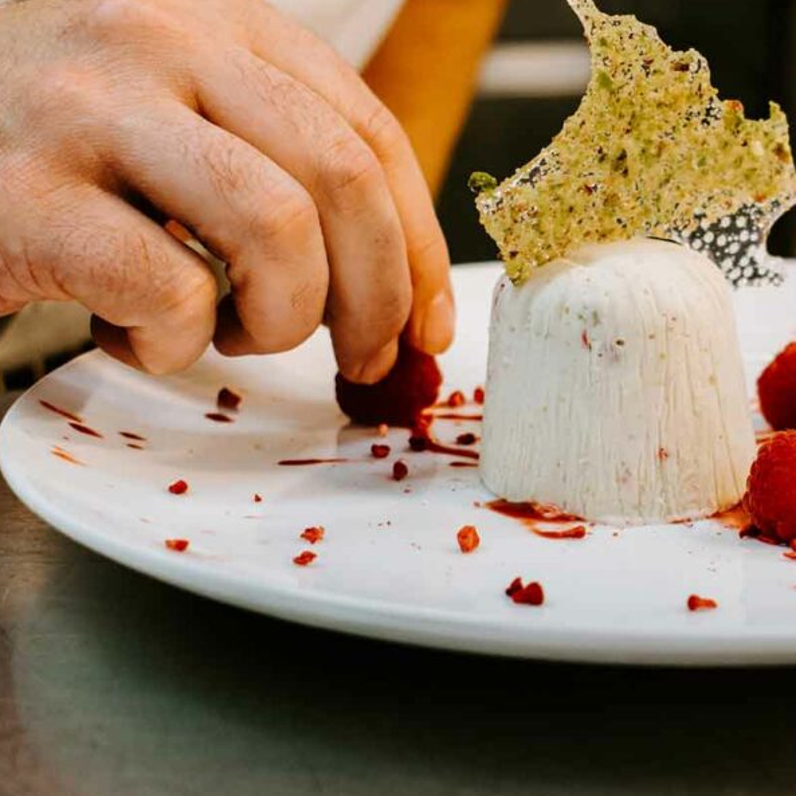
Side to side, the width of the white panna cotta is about 5cm.
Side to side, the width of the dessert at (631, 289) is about 5cm.
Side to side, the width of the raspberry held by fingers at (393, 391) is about 2cm.
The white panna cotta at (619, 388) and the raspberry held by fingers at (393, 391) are 5cm apart.
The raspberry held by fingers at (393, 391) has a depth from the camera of 47cm.
